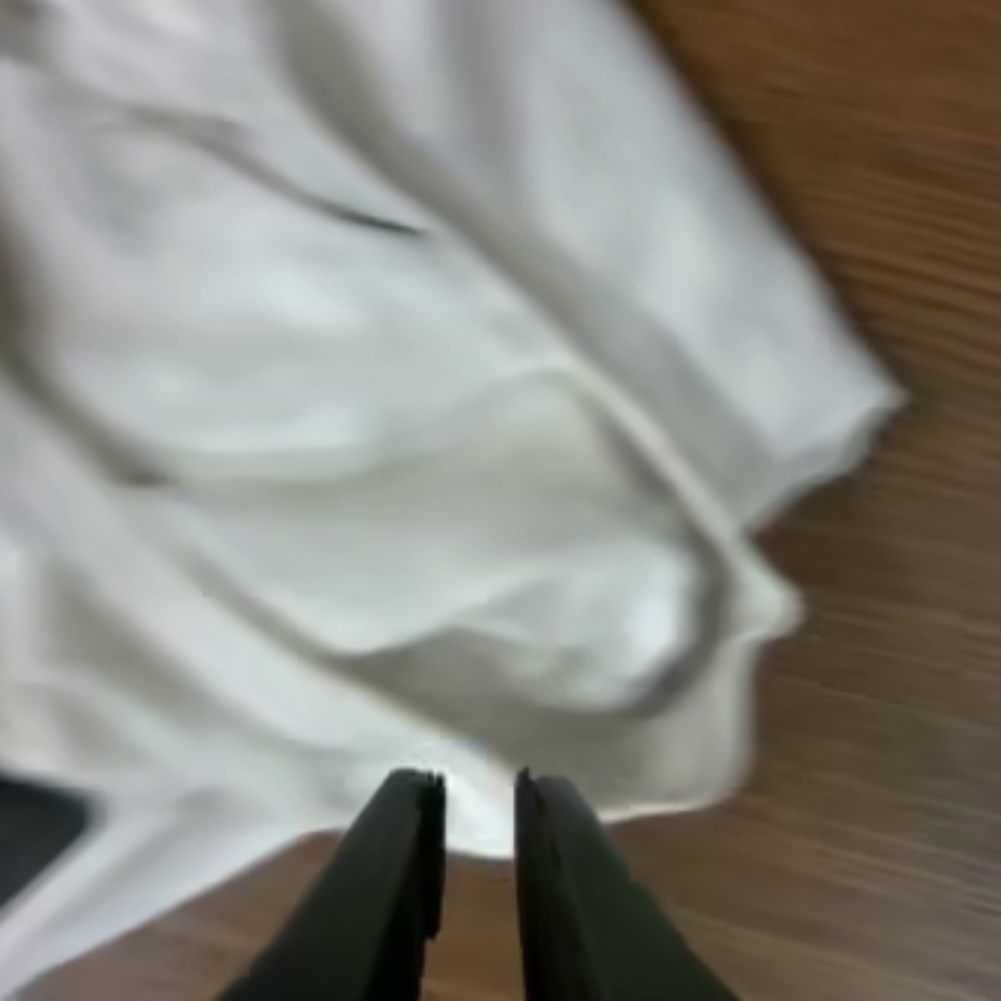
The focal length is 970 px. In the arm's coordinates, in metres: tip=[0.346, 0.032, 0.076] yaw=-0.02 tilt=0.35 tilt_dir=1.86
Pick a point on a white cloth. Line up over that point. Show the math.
White cloth: at (310, 441)
Where the gripper would land: (530, 612)
Gap right in the image ~ -0.042 m
Gap up in the image ~ 0.030 m
Image right, in the arm's axes = (cos(yaw), sin(yaw)) = (cos(-0.02), sin(-0.02)) = (1.000, -0.020)
Image up, in the arm's axes = (-sin(yaw), cos(yaw)) = (0.020, 1.000)
Move = gap right * image right + gap up * image up = -0.042 * (1.000, -0.020) + 0.030 * (0.020, 1.000) = (-0.041, 0.031) m
Target = tip + move = (0.346, 0.032) + (-0.041, 0.031) = (0.305, 0.063) m
Distance to move = sqrt((-0.041)**2 + 0.031**2) = 0.051 m
Already lined up (within 0.02 m)? 0.051 >= 0.02, so no
